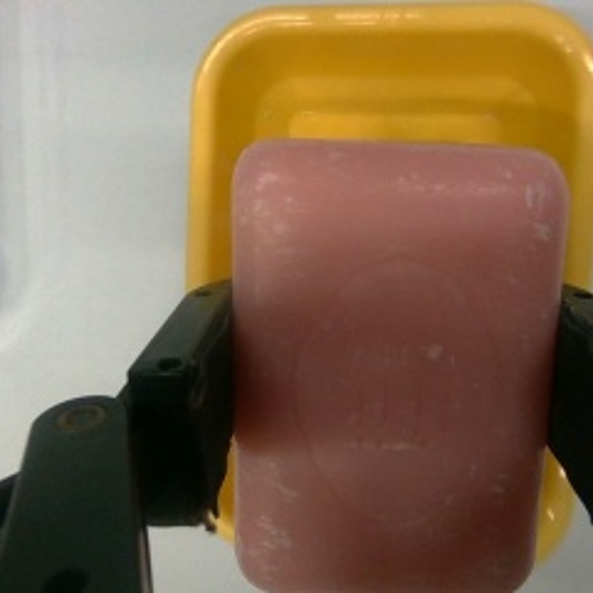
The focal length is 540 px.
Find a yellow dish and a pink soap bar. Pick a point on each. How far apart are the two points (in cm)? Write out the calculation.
Yellow dish: at (426, 72), depth ≈ 13.2 cm
Pink soap bar: at (401, 238), depth ≈ 7.0 cm
Offset in the image plane ≈ 4.9 cm
Depth offset = 13.2 - 7.0 = 6.2 cm
Distance = √(offset in the image plane² + depth offset²) = √(4.9² + 6.2²) = 7.9 cm
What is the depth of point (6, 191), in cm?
17.4
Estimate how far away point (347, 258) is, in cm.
7.0
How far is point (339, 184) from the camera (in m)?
0.069
